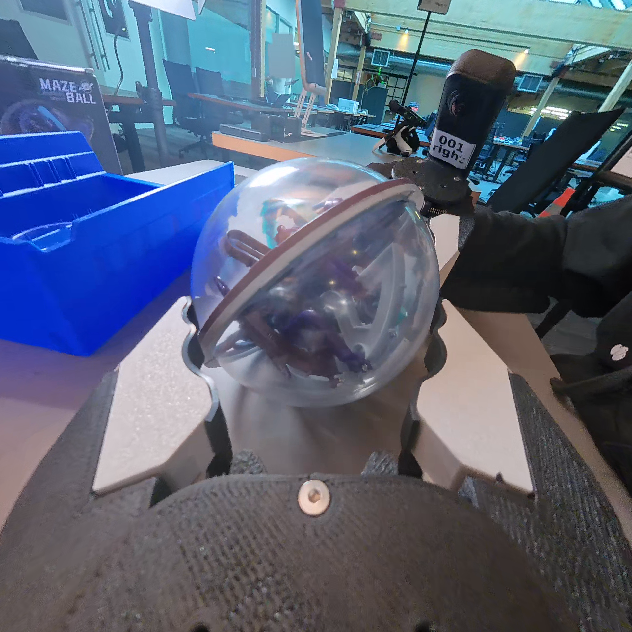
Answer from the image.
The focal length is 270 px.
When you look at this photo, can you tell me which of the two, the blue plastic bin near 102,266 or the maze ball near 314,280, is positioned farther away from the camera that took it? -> the blue plastic bin
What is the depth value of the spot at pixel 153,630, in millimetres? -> ~36 millimetres
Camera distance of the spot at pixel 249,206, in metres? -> ~0.12 metres
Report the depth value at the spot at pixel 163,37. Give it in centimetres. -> ~460 centimetres
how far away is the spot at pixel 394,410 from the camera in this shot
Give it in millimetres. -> ~211 millimetres
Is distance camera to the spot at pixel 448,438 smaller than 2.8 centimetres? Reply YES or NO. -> NO
